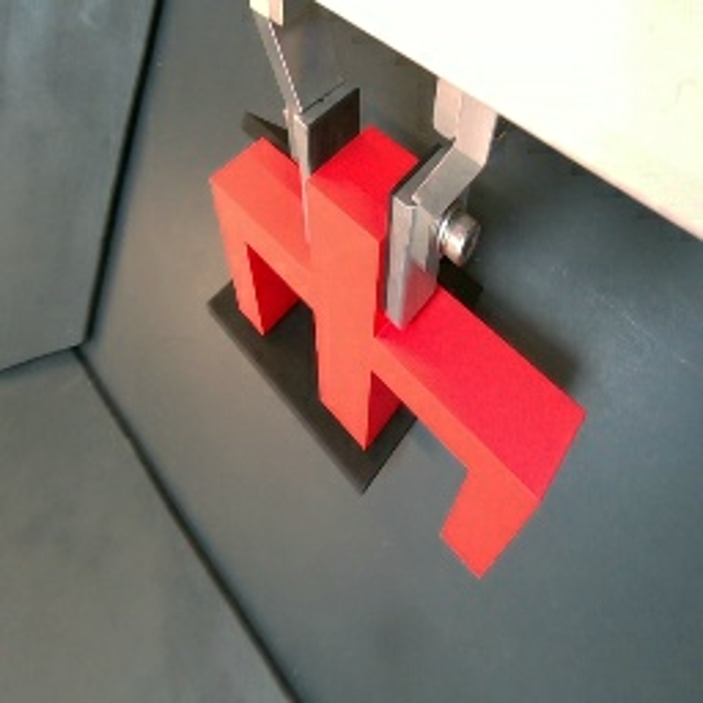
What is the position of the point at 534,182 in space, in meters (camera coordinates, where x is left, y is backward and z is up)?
(-0.084, -0.187, 0.055)

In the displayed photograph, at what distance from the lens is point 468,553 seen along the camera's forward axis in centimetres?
15.7

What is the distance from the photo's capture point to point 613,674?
18.7 centimetres

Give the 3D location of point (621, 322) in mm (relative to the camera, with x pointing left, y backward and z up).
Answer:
(-114, -175, 9)

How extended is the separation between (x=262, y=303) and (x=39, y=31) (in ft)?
0.752

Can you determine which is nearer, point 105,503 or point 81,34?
point 81,34

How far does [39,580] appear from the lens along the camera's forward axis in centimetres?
31.2

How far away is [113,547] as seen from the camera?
0.320 metres

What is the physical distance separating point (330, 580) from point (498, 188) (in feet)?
0.635

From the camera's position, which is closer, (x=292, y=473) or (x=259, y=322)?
(x=259, y=322)

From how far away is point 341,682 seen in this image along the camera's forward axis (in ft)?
0.876

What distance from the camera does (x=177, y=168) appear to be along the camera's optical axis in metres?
0.303

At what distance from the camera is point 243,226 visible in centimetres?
17.8

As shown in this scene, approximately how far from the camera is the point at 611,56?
6.1 centimetres

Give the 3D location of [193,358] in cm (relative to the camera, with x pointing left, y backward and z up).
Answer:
(10.9, -31.2, -0.4)

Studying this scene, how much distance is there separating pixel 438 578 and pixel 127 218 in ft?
0.983

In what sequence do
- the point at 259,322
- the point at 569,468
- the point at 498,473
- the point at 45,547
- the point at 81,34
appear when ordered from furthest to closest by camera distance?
the point at 45,547, the point at 81,34, the point at 259,322, the point at 569,468, the point at 498,473

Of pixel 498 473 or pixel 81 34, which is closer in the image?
pixel 498 473

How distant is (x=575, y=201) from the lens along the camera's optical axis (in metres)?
0.180

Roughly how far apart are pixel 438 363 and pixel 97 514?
307 millimetres

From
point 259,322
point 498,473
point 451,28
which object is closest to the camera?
point 451,28

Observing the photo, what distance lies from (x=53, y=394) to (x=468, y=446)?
37.6 centimetres

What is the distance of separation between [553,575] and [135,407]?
1.033 ft
